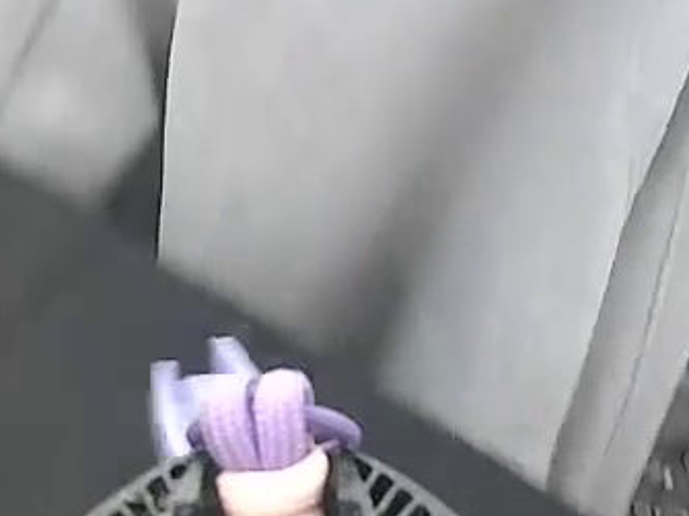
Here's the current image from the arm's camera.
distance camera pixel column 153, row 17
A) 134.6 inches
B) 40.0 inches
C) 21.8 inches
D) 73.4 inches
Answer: C
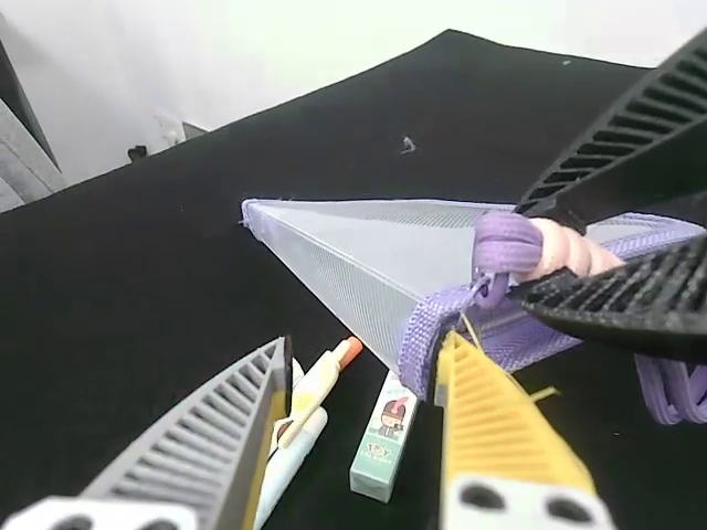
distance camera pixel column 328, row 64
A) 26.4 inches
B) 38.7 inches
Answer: B
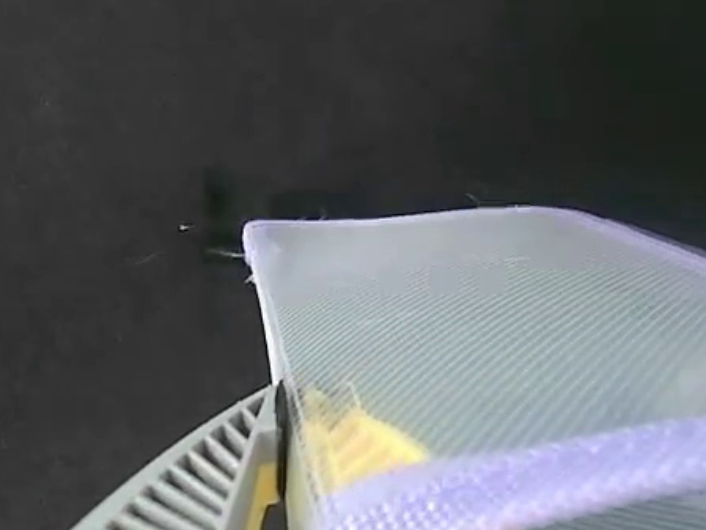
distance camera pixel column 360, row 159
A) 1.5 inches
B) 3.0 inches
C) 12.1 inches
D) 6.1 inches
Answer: C
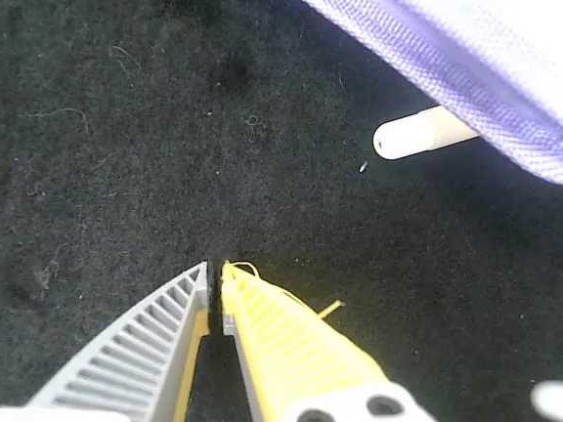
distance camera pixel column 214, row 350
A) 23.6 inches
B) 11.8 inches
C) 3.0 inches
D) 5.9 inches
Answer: D
